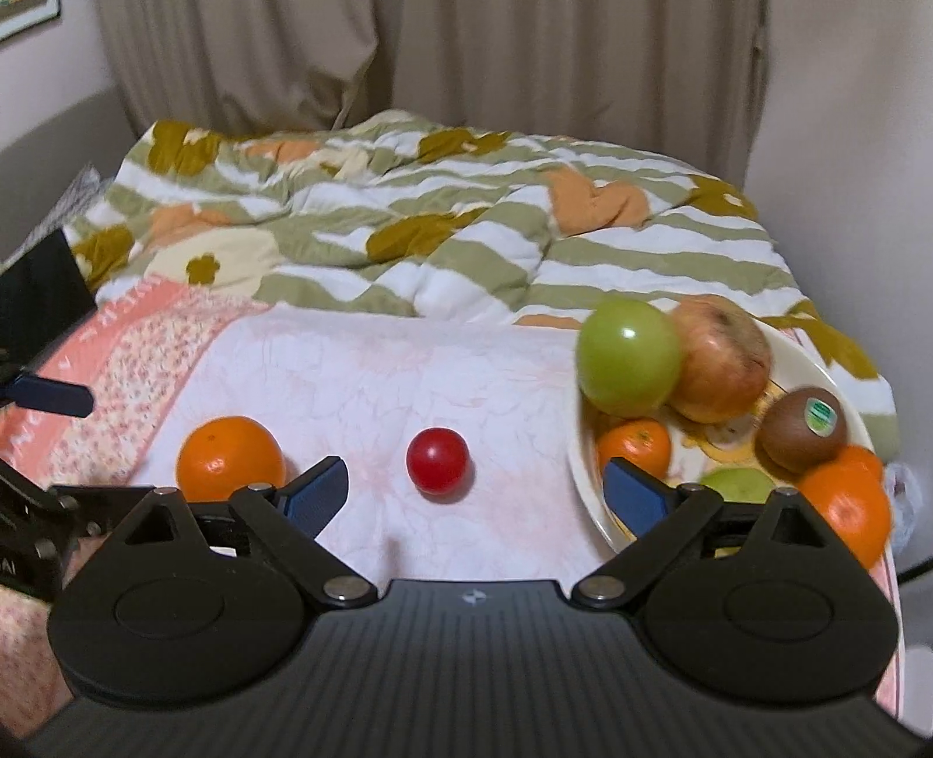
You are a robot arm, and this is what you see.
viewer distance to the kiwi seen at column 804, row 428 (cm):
18.1
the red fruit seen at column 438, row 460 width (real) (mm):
30
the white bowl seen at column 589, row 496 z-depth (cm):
17.3
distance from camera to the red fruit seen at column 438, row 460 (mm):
202
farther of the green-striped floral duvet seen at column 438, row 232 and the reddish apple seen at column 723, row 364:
green-striped floral duvet
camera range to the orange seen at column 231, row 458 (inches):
6.9
